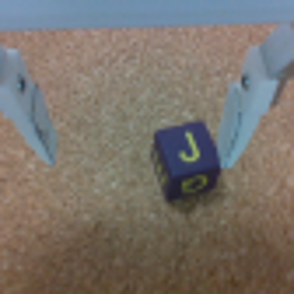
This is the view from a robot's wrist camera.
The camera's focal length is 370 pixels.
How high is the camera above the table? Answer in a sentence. The camera is 9.0 in above the table.
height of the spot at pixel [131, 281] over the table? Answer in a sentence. The spot at pixel [131, 281] is 0.0 in above the table.
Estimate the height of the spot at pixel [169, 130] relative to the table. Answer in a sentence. Relative to the table, the height of the spot at pixel [169, 130] is 1.4 in.
